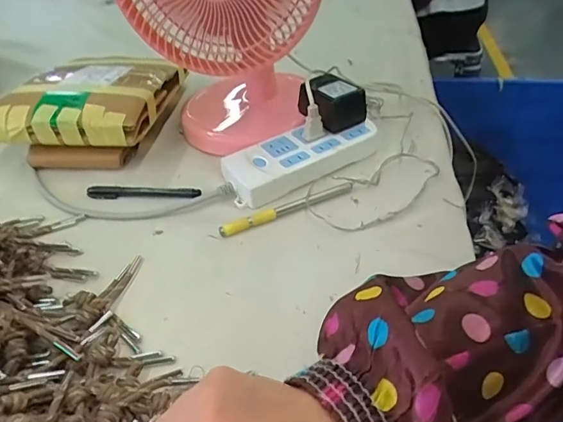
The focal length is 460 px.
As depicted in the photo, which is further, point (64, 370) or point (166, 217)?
point (166, 217)

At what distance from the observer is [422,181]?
1.622ft

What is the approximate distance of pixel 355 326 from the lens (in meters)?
0.261

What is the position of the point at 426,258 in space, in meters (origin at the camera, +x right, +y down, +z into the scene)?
(0.129, 0.042, 0.410)

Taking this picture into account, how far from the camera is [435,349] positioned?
262mm

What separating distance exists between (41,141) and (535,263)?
0.534m

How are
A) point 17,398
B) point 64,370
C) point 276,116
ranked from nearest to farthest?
point 17,398, point 64,370, point 276,116

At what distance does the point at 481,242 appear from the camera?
3.749ft

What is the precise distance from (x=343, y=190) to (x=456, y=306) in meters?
0.234

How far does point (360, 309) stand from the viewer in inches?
10.41

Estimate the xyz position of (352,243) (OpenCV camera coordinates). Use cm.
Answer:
(6.9, 3.1, 44.3)

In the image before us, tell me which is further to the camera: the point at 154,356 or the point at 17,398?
the point at 154,356

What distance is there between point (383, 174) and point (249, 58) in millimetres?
199

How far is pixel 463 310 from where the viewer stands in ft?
0.918

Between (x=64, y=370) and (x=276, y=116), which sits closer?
(x=64, y=370)

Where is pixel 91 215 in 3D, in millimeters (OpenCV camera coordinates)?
(-209, 5, 503)

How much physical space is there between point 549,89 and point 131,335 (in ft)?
3.988

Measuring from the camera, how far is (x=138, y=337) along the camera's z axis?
1.245ft

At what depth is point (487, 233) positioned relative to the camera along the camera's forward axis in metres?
1.153

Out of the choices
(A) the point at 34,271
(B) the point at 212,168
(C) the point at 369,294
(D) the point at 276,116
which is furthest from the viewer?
(D) the point at 276,116

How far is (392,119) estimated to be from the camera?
592mm

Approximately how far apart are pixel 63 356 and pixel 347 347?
0.227 m

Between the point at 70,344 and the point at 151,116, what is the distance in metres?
0.319
